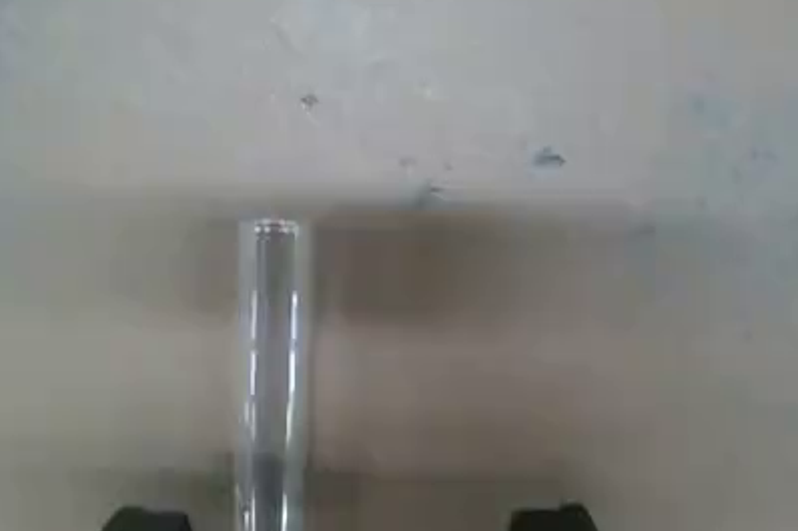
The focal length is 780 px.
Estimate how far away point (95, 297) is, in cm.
19.9
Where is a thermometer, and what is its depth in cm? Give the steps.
Location: (267, 473)
Edge pixels: (235, 486), (303, 487)
Span in the image = √((303 - 235)² + (487 - 486)²) = 68 px
Actual span ≈ 1.8 cm
Depth = focal length × actual span / span in the image = 780 × 1.8 / 68 = 20.6 cm
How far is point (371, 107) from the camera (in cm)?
19.3
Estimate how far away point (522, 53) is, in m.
0.192
